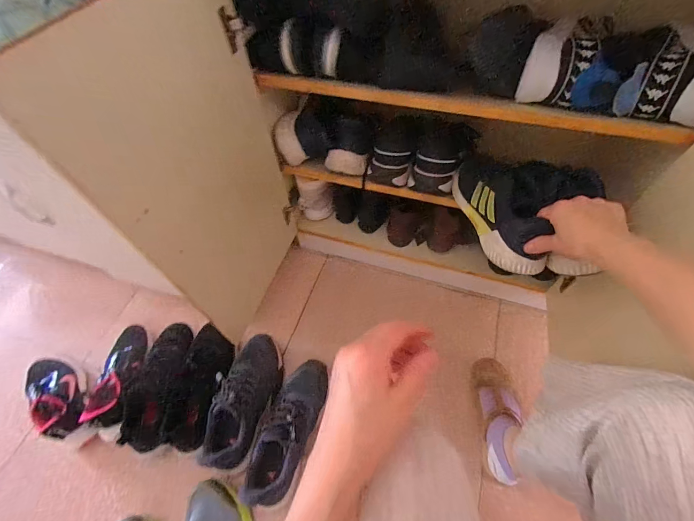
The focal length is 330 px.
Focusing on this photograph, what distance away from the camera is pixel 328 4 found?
50.4 cm

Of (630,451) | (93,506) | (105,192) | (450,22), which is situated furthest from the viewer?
(93,506)

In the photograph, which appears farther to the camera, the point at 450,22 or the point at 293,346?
the point at 293,346

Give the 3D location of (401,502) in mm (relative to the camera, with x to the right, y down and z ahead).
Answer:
(40, 178, 241)

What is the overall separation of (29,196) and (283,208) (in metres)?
0.52

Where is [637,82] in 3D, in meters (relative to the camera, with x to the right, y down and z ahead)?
(0.395, -0.242, 0.445)

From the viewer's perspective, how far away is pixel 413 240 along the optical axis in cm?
89.9

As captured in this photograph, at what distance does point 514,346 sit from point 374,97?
672 millimetres

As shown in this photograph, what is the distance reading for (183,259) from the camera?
540 millimetres

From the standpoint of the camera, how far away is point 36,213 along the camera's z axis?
2.291 ft

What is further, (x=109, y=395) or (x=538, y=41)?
(x=109, y=395)

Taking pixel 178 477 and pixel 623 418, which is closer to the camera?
pixel 623 418

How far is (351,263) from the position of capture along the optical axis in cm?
100.7

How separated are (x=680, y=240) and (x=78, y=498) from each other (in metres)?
1.19

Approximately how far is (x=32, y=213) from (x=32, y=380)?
0.42 meters

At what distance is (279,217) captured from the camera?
0.83 meters

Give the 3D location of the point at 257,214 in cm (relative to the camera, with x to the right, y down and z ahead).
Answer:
(-20.5, -10.5, 75.2)

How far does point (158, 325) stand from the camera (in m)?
0.97

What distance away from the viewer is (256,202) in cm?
73.6

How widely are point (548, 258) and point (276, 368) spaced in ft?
2.04

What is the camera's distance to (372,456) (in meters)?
0.24

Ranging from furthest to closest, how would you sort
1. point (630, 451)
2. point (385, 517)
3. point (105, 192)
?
point (105, 192) > point (630, 451) > point (385, 517)

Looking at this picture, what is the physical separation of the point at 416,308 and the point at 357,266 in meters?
0.22
